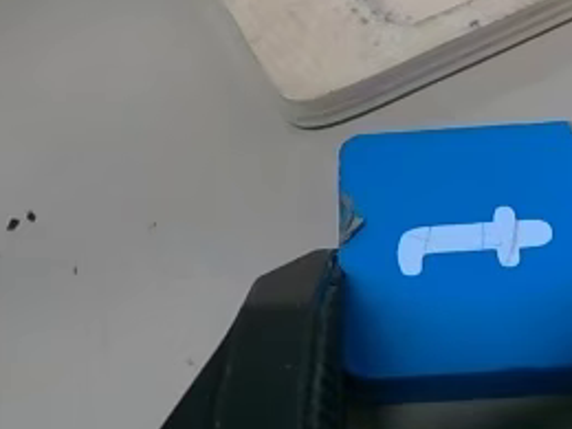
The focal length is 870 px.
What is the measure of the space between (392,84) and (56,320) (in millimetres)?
53

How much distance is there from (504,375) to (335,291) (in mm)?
19

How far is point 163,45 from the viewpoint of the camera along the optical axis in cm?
13.1

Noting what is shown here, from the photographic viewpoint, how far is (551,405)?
9.7 cm

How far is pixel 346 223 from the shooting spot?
0.320 ft

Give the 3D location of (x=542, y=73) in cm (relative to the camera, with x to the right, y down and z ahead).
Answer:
(3.6, -2.0, 11.9)

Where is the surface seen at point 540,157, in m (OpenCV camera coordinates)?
(0.030, -0.007, 0.098)

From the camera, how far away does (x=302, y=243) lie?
0.112 metres

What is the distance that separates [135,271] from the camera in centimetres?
11.3

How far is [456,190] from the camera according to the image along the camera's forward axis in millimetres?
97

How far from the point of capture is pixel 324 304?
81 millimetres

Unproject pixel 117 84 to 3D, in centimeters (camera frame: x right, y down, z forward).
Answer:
(-2.4, -1.9, 12.9)

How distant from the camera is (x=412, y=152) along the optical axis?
10.1 centimetres

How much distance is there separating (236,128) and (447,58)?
31 mm

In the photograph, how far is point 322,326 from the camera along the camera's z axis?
77 millimetres

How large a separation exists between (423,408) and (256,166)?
0.040 meters

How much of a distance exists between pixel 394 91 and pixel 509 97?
16 millimetres

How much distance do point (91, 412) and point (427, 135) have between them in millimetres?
51
